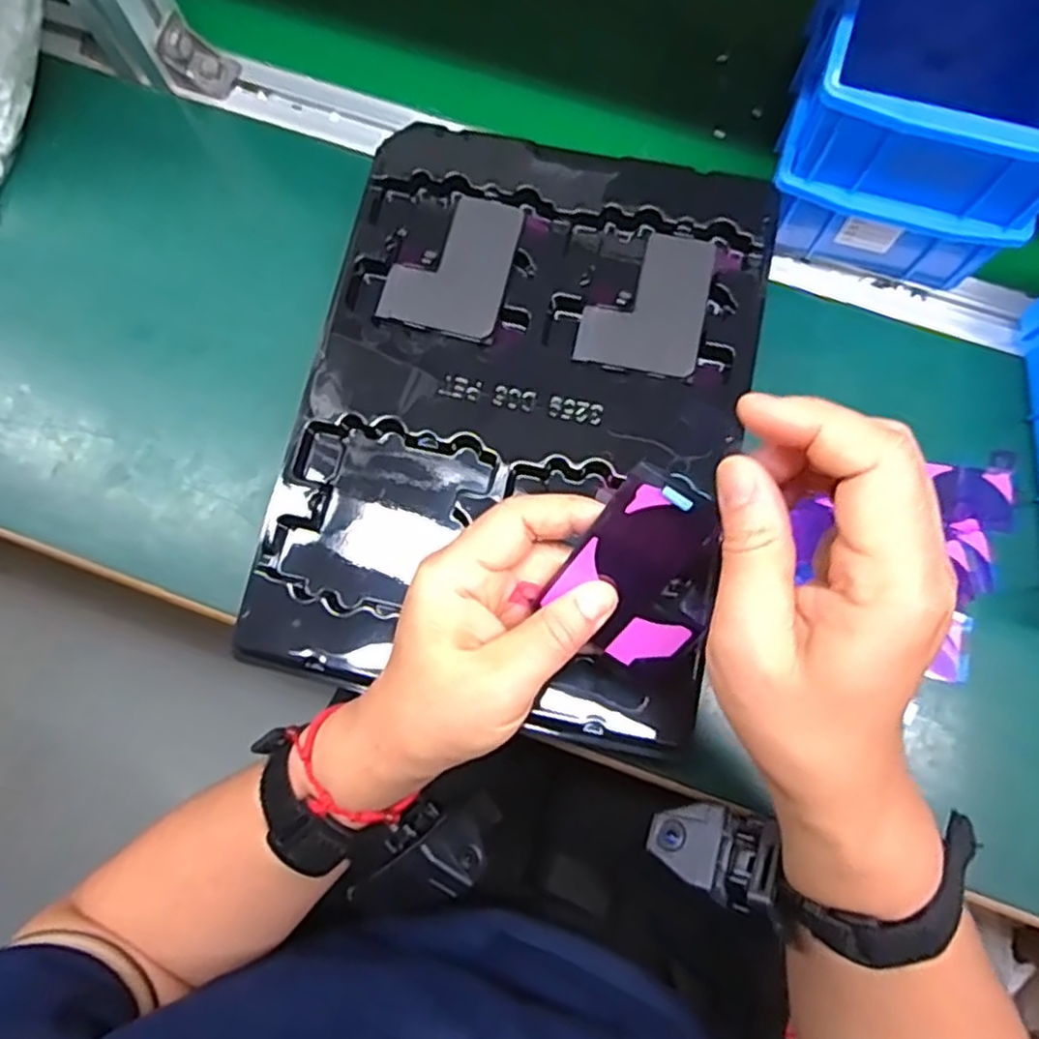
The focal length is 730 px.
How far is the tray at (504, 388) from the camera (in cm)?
35.7
